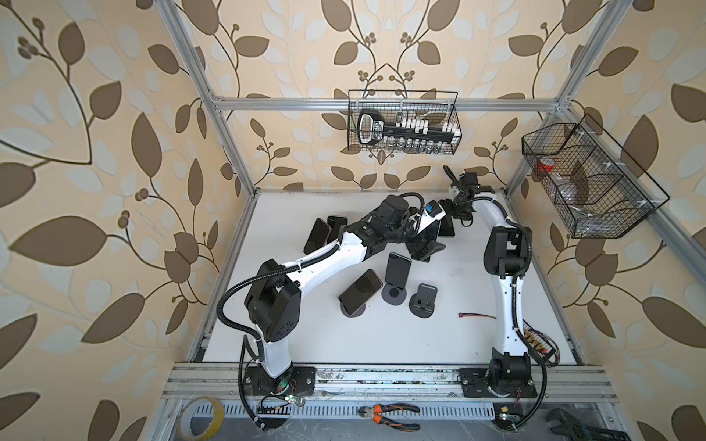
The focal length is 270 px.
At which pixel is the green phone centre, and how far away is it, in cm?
(400, 266), 79.4 cm
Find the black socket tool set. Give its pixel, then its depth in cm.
(373, 129), 86.2 cm
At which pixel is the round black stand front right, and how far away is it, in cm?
(417, 304), 84.5 cm
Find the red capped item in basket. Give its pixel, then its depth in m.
(545, 164), 0.888 m
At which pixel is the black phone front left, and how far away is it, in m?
(355, 295), 0.854 m
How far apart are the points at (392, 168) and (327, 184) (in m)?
0.311
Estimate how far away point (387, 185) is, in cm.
125.4
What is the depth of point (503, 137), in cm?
105.5
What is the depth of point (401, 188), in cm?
126.9
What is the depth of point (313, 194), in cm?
123.2
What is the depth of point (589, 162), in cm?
78.3
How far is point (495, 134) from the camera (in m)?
1.045
